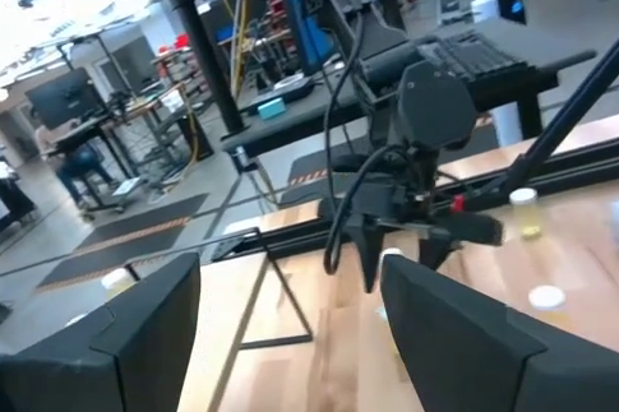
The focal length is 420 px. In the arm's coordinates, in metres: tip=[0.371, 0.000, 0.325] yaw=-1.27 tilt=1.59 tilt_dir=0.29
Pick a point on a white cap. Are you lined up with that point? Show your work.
White cap: pixel (548, 296)
Going straight down, the gripper lands: below the image
Error right in the image ≈ 0.177 m
Error up in the image ≈ 0.222 m
Image right, in the arm's axes = (cos(yaw), sin(yaw)) = (cos(-1.27), sin(-1.27)) = (0.296, -0.955)
Image up, in the arm's axes = (-sin(yaw), cos(yaw)) = (0.955, 0.296)
Move = error right · image right + error up · image up = 0.177 · (0.296, -0.955) + 0.222 · (0.955, 0.296) = (0.264, -0.103) m
Target = tip + move = (0.371, 0.000) + (0.264, -0.103) = (0.635, -0.103) m
Distance to move = √(0.264² + (-0.103)²) = 0.283 m
Lined up (within 0.02 m)? 0.283 ≥ 0.02, so no
